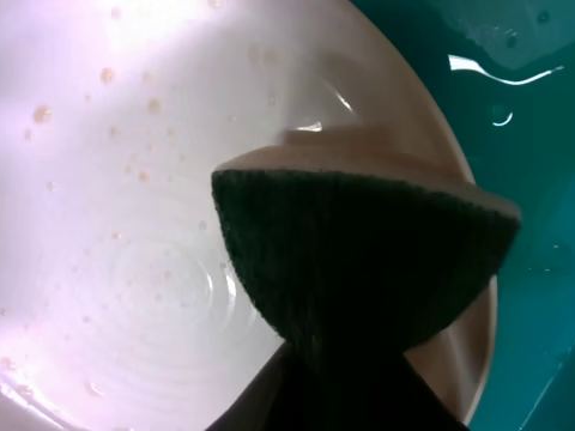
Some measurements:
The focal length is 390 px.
How far forward of the tool tip is the white plate at x=121, y=91, along the tool axis? Answer in cm. approximately 3.3 centimeters
Is moving up or moving down in the wrist cam view what aims the gripper at the white plate at x=121, y=91? up
Left/right offset of the white plate at x=121, y=91 with respect to the end effector? Answer in cm. 5.7 centimeters left
